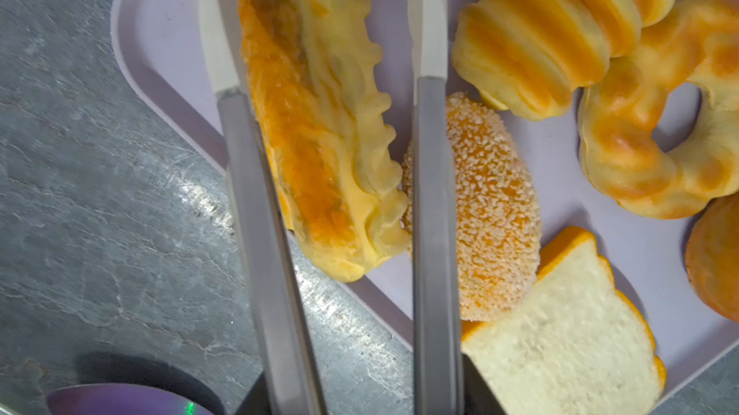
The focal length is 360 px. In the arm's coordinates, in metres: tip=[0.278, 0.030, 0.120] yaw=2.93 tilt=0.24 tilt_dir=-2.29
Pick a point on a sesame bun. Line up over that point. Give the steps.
Sesame bun: at (498, 205)
Going straight down, the gripper lands at: (340, 260)
Error right in the image ≈ 0.064 m
Error up in the image ≈ 0.024 m
Image right, in the arm's axes = (cos(yaw), sin(yaw)) = (cos(2.93), sin(2.93)) = (-0.978, 0.210)
Image up, in the arm's axes = (-sin(yaw), cos(yaw)) = (-0.210, -0.978)
Move = error right × image right + error up × image up = 0.064 × (-0.978, 0.210) + 0.024 × (-0.210, -0.978) = (-0.068, -0.010) m
Target = tip + move = (0.278, 0.030) + (-0.068, -0.010) = (0.210, 0.020) m
Distance to move = √((-0.068)² + (-0.010)²) = 0.069 m
Lined up before moving (within 0.02 m)? 0.069 ≥ 0.02, so no
